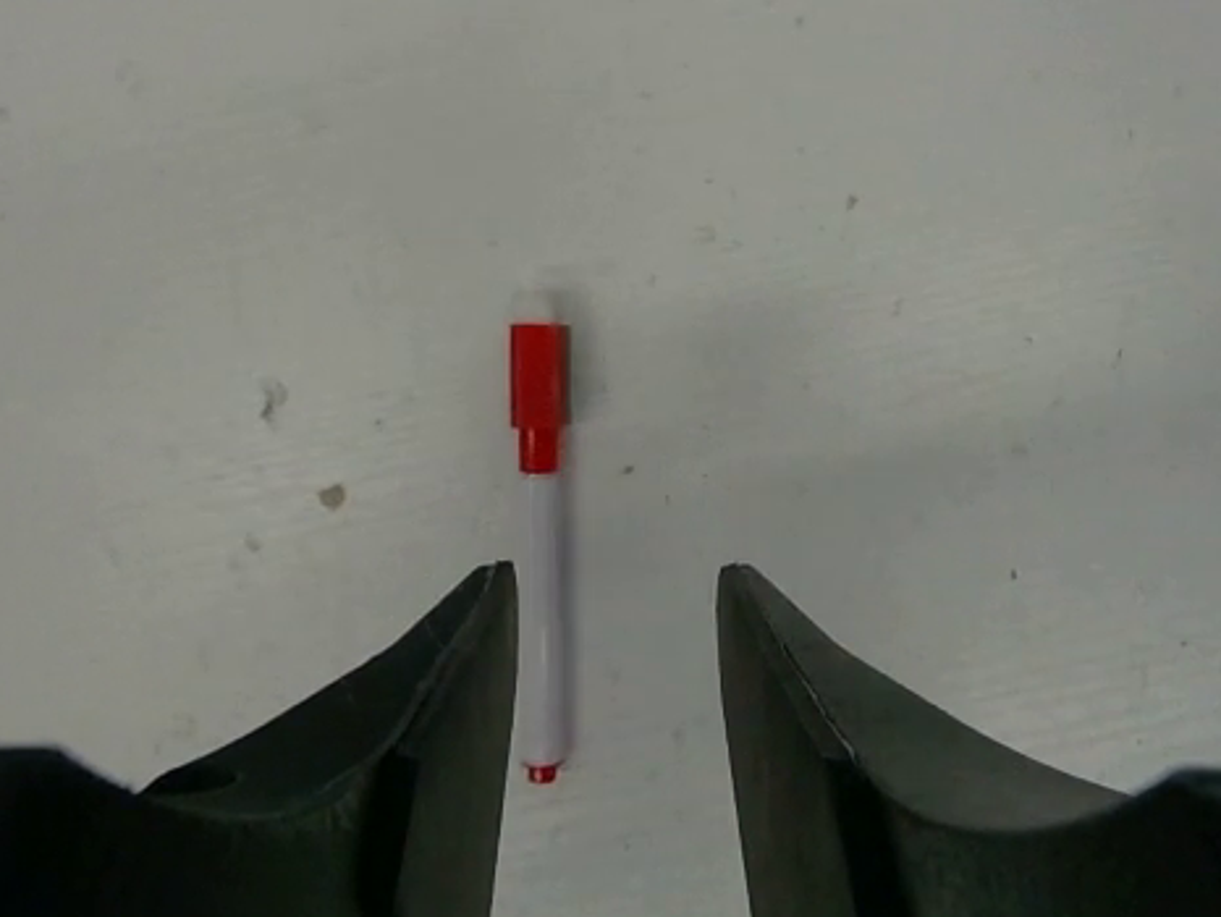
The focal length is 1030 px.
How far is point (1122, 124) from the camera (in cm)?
22.2
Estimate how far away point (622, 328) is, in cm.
23.6
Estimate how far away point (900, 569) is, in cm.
23.2
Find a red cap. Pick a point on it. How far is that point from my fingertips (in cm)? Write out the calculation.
Where the fingertips would meet: at (614, 551), depth ≈ 14.9 cm
Red cap: at (535, 339), depth ≈ 22.5 cm
Ahead = object depth - fingertip depth = 22.5 - 14.9 = 7.6 cm
Right of the fingertips ≈ -1.8 cm
Down from the fingertips ≈ -3.7 cm
Straight-line distance = √(ahead² + right² + down²) = √(7.6² + (-1.8)² + (-3.7)²) = 8.6 cm
